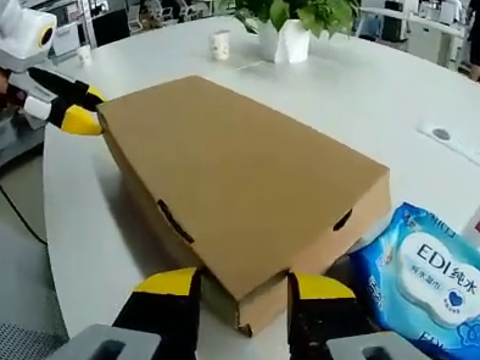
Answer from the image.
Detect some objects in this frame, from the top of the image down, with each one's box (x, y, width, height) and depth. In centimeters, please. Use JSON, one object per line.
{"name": "small white box", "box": [52, 23, 28, 33], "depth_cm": 159.8}
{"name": "paper cup", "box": [211, 31, 19, 30], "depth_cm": 69.8}
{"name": "paper cup", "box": [77, 45, 14, 21], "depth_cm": 92.7}

